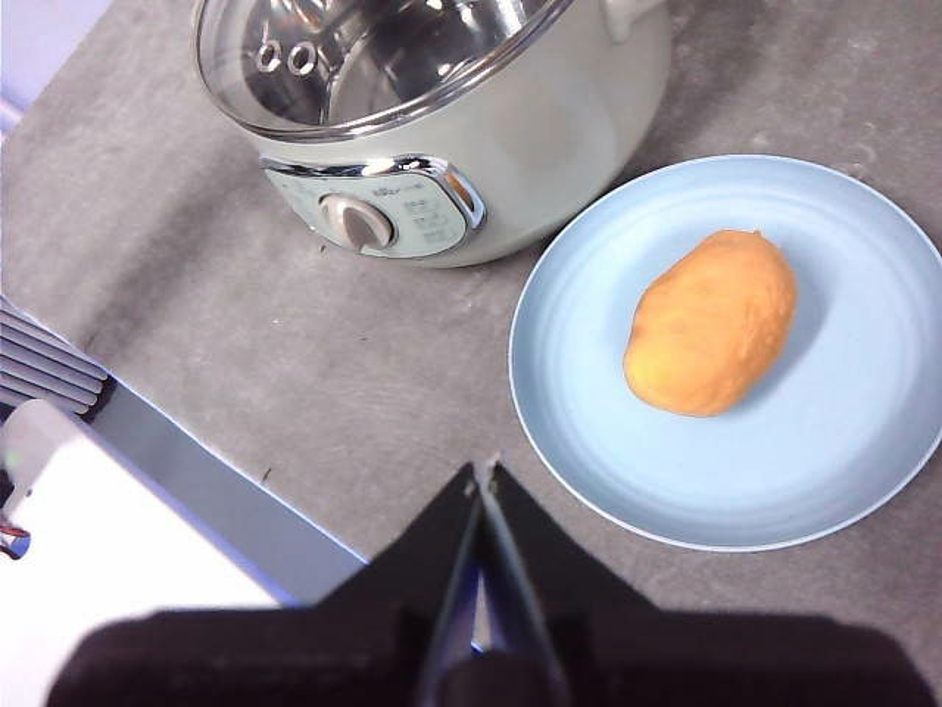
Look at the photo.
Judging by eye, the steamer located at <576, 133> is 32.6 cm from the camera.
In this image, the depth of the light-blue plate located at <824, 472> is roughly 29.1 cm.
A ruler laid along the golden-brown potato located at <710, 321> would read about 8.9 cm.
The golden-brown potato located at <710, 321> appears at a camera distance of 28.0 cm.
The golden-brown potato located at <710, 321> is approximately 6.2 cm in width.
